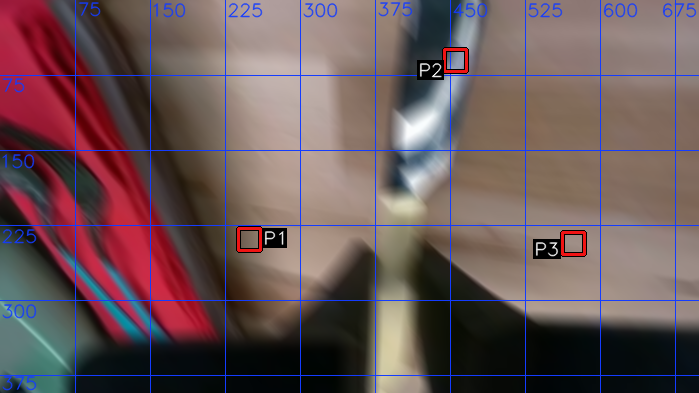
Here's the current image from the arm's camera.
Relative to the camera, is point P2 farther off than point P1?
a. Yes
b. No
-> b
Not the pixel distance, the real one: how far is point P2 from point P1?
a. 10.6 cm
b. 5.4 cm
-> a
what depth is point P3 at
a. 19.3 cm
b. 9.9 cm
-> b
